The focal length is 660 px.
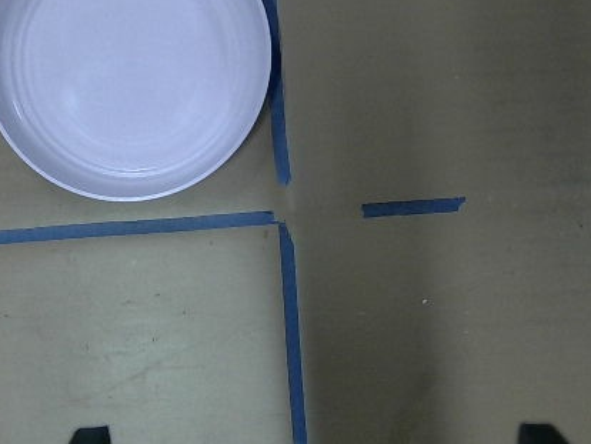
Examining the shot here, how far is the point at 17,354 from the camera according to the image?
1.584 feet

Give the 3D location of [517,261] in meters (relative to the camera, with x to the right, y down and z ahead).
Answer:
(0.161, 0.029, 0.488)

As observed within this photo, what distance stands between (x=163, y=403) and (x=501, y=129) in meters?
0.317

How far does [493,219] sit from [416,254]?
61 mm

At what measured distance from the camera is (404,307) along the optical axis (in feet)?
1.602

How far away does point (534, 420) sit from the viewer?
0.499 metres

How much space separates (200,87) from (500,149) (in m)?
0.220

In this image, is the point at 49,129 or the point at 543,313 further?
the point at 543,313

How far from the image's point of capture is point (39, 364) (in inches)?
19.05

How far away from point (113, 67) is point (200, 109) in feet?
0.228

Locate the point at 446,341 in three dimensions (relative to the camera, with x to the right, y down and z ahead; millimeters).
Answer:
(110, 87, 491)

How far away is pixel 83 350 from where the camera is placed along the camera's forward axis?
484 millimetres

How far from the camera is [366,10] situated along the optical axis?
18.48 inches

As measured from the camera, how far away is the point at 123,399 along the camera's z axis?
0.488 m

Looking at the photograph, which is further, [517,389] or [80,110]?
[517,389]

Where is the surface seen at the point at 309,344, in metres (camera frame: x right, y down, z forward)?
(0.010, 0.090, 0.488)

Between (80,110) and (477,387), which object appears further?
(477,387)

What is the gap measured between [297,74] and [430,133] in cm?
10.5

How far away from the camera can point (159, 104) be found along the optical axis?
466mm

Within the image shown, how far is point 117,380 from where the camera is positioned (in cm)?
48.7

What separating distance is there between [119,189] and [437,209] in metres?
0.228
